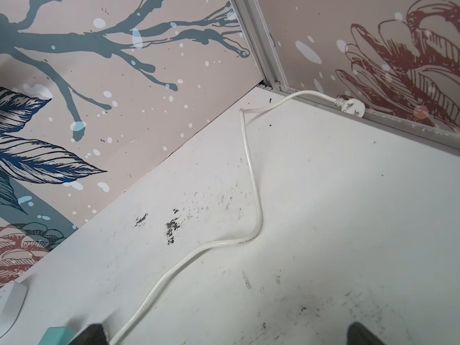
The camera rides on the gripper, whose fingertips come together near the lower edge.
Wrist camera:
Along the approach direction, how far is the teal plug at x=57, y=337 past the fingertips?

5.4 in.

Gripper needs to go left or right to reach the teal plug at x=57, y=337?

Left.

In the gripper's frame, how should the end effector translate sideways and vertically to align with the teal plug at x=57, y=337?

8.2 in left, 7.7 in down.

